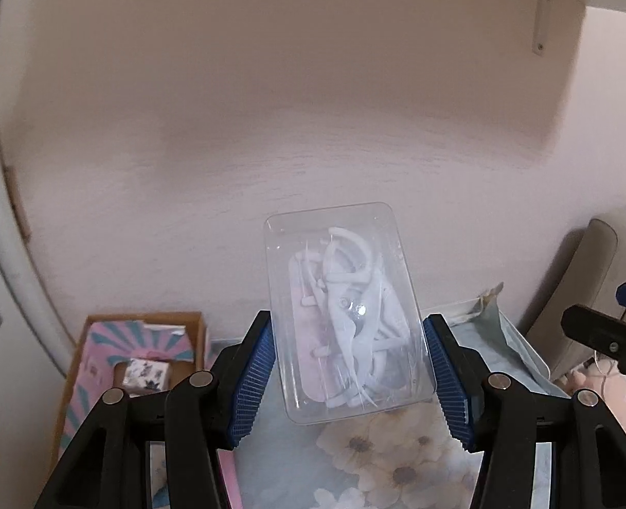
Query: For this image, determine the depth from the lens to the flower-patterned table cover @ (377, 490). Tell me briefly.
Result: About 11.9 in.
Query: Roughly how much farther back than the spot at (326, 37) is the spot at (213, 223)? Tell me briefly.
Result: 3.7 in more distance.
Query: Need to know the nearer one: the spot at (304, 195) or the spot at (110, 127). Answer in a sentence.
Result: The spot at (110, 127) is nearer.
